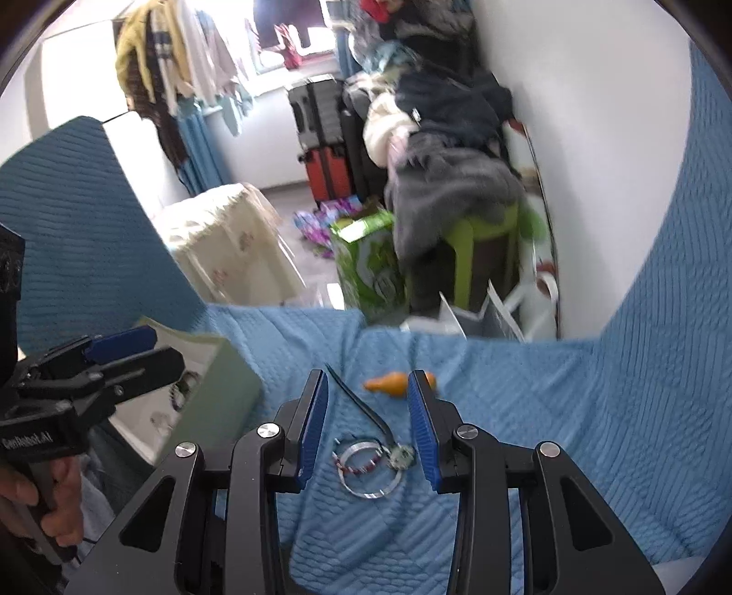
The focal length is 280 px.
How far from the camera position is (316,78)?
3.658 feet

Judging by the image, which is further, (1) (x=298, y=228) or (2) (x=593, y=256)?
(1) (x=298, y=228)

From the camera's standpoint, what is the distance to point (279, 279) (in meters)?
0.90

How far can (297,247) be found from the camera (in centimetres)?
145.7

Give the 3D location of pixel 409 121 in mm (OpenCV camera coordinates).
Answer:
(157, -633, 810)

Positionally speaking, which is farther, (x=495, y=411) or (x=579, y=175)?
(x=579, y=175)

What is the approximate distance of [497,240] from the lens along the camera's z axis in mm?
670

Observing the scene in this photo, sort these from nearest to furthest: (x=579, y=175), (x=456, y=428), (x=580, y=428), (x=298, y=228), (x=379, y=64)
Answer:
(x=456, y=428) → (x=580, y=428) → (x=579, y=175) → (x=379, y=64) → (x=298, y=228)

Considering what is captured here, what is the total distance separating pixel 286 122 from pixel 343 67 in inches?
27.52

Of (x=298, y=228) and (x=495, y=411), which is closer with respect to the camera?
(x=495, y=411)

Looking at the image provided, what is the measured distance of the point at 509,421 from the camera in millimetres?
284

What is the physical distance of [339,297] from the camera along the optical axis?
114.0 cm

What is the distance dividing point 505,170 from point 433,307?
538 mm

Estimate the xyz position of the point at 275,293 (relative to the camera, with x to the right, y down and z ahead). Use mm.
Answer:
(-295, -40, 902)

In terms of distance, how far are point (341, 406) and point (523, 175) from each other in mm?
736

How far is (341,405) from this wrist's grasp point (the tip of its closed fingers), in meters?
0.22

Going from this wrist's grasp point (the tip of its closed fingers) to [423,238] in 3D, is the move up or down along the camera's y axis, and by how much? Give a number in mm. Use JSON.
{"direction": "up", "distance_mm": 190}

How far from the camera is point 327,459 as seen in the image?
28.3cm

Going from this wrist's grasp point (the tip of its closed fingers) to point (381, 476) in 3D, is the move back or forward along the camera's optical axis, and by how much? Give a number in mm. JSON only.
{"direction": "forward", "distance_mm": 134}

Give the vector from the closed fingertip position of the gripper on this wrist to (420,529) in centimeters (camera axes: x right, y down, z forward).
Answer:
(5.6, 19.2, 8.5)

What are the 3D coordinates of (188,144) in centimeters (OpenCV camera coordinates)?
(-145.6, -133.4, 171.5)

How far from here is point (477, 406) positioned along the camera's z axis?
30.6 centimetres

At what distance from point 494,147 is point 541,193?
192 mm

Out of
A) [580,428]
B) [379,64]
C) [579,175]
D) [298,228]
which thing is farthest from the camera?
[298,228]

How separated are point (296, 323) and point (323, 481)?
26.0cm

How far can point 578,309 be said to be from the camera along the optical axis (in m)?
0.51

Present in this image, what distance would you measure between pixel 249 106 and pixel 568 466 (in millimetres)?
2079
